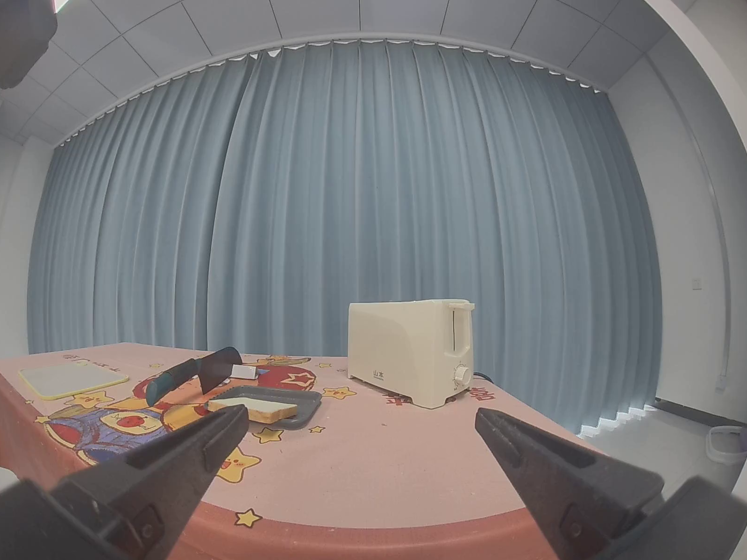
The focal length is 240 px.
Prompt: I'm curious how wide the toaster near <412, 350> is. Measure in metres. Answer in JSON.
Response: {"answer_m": 0.150}

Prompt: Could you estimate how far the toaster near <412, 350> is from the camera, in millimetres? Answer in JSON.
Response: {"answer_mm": 360}

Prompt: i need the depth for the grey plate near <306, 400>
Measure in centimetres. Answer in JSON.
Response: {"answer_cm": 36.0}

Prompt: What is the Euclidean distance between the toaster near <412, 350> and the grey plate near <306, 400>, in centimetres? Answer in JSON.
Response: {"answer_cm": 18.5}

